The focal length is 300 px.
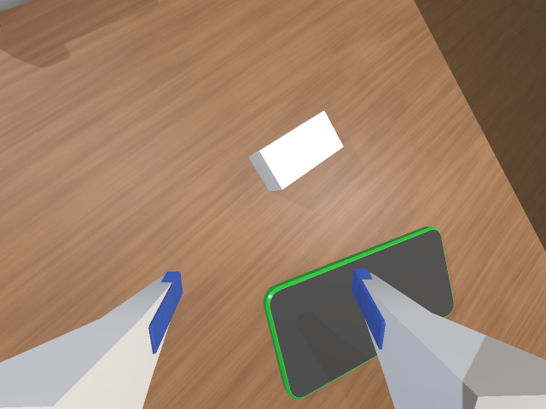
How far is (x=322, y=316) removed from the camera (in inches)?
7.71

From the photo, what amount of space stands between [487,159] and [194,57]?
0.877ft

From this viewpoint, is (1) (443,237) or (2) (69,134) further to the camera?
(1) (443,237)

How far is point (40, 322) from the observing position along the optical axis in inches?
5.70

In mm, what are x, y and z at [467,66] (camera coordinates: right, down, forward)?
(902, -640, 1379)

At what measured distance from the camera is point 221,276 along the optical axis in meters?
0.18

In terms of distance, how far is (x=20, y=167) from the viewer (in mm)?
142

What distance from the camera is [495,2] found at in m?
1.46

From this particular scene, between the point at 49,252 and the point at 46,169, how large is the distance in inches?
1.62

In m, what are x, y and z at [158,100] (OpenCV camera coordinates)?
(-0.064, -0.059, 0.166)

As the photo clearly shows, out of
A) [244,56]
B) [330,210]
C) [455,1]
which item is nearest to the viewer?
[244,56]

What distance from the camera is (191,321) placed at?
17.2 cm

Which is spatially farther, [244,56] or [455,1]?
[455,1]

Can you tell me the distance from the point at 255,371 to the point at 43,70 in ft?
0.67

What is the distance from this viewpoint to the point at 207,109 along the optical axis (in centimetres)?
17.7

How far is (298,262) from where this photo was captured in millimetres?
198

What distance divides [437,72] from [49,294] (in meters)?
0.31

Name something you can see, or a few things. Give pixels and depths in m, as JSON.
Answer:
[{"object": "phone", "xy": [332, 316], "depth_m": 0.198}, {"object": "block", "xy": [296, 152], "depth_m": 0.176}]
